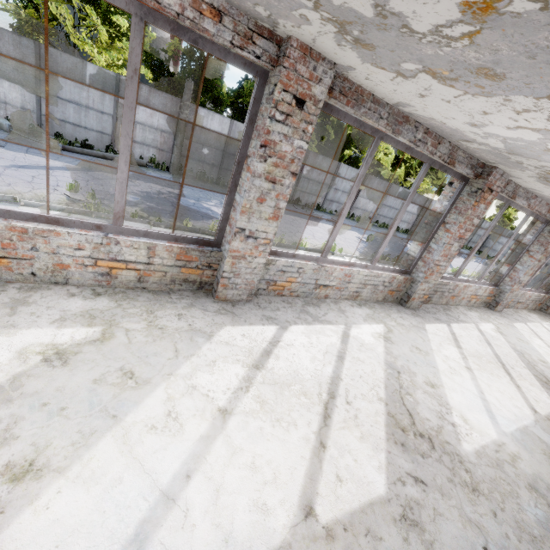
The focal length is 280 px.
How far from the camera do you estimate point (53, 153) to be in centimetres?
1149

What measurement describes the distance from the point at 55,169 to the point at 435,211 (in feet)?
40.2

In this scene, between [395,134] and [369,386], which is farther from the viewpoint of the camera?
[395,134]

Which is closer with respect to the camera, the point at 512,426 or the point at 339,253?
the point at 512,426

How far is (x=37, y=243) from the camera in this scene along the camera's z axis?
2918 millimetres

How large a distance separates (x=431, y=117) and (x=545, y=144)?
125 centimetres

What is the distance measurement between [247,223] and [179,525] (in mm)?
2915

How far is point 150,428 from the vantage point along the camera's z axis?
219cm

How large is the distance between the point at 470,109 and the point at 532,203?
5.53 m

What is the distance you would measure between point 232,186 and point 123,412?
2.70m

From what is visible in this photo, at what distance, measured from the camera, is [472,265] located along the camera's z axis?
23.3m

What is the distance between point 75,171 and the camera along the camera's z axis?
10.5m

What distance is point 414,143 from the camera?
4.22 m

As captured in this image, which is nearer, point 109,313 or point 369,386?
point 109,313

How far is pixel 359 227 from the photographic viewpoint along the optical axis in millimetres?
21156

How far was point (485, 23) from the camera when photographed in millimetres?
1525

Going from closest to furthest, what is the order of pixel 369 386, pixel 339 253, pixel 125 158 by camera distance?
1. pixel 125 158
2. pixel 369 386
3. pixel 339 253

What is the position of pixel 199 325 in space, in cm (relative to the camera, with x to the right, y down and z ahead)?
(-94, 63, 344)

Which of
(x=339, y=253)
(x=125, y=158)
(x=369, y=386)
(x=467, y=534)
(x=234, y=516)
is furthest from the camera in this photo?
(x=339, y=253)

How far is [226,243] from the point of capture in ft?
12.4

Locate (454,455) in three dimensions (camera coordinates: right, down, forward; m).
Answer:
(1.95, 1.96, 3.00)

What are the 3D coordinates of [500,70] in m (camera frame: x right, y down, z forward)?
(1.58, -1.43, 1.93)

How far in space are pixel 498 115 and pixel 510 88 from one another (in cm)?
71
